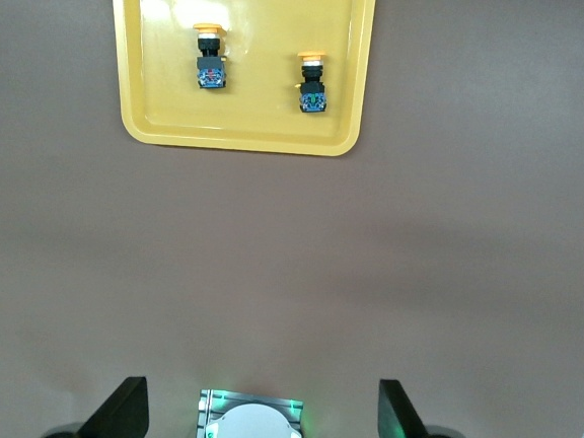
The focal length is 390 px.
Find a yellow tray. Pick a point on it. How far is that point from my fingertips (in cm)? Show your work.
Where the fingertips would meet: at (267, 387), depth ≈ 16.4 cm
Yellow tray: at (250, 112), depth ≈ 57.0 cm
Forward = object depth − fingertip depth = 57.0 − 16.4 = 40.6 cm
Right of the fingertips ≈ -5.1 cm
Down from the fingertips ≈ -25.3 cm
Distance = √(forward² + right² + down²) = √(40.6² + (-5.1)² + (-25.3)²) = 48.1 cm
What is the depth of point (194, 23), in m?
0.529
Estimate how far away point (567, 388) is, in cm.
74.2
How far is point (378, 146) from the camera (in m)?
0.586
